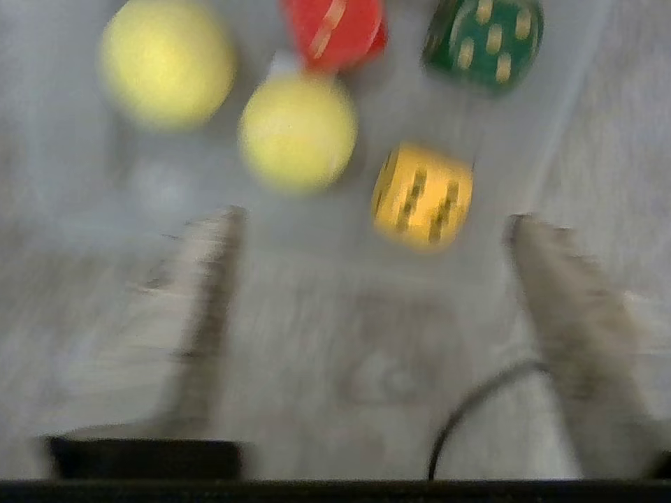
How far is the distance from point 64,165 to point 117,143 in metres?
0.041

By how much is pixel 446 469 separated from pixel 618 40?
1.224ft

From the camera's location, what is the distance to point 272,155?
249mm

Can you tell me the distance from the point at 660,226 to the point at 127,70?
0.372 metres

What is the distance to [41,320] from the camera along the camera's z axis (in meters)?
0.348

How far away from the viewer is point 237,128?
296mm

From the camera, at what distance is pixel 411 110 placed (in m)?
0.295

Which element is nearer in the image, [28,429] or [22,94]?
[22,94]

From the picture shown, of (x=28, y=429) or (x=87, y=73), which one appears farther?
(x=28, y=429)

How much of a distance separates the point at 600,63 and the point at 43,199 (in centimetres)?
38.5

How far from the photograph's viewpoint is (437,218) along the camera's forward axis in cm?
27.3

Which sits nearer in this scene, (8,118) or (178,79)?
(178,79)

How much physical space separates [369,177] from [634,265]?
0.721 ft

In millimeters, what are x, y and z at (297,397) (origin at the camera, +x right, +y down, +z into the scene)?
(-33, 124, 383)

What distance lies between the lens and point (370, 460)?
412 millimetres

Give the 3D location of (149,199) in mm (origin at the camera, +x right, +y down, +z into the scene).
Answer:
(-130, -36, 314)

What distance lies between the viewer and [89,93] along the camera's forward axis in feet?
0.941

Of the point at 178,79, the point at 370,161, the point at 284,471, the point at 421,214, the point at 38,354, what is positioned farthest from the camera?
the point at 284,471

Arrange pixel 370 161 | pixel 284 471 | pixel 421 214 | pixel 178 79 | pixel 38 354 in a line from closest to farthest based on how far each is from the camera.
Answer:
pixel 178 79 → pixel 421 214 → pixel 370 161 → pixel 38 354 → pixel 284 471

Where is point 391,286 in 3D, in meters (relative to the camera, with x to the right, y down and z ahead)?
(0.042, 0.027, 0.345)

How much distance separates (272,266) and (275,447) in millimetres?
179

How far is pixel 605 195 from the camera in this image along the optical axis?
1.056ft

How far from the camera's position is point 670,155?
0.312 meters
